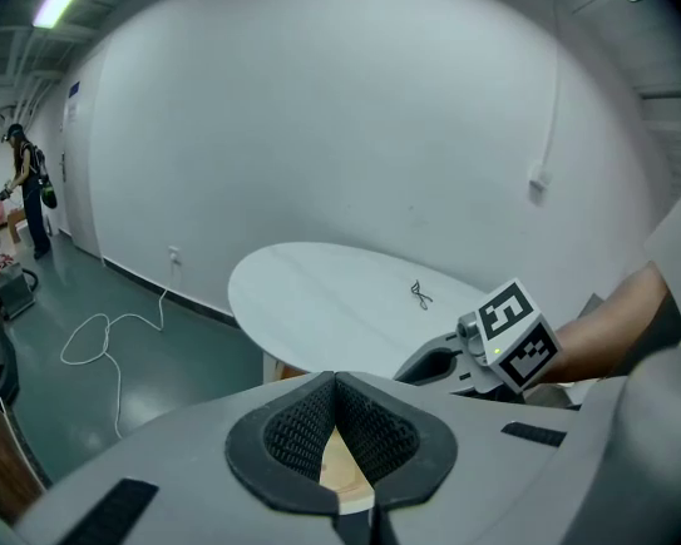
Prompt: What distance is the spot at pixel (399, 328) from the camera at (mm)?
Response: 395 millimetres.

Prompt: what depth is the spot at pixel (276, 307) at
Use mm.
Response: 345 millimetres.

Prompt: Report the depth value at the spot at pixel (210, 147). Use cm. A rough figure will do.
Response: 70 centimetres.

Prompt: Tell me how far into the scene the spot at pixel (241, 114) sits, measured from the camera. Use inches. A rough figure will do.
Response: 25 inches.

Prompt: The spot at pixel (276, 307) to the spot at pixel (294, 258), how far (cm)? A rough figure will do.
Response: 23 centimetres.

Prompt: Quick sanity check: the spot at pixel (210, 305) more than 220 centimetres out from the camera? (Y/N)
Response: N.

